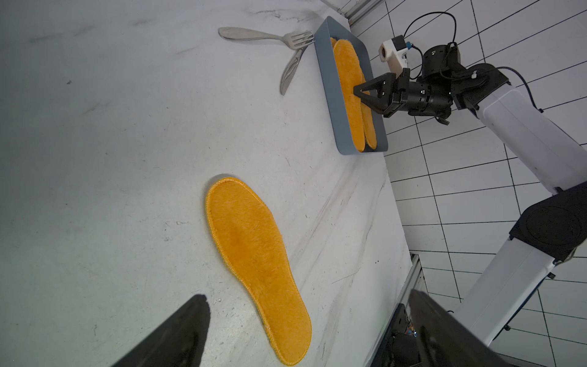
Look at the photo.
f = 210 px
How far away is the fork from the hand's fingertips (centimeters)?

42.2

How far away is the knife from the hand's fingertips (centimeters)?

36.7

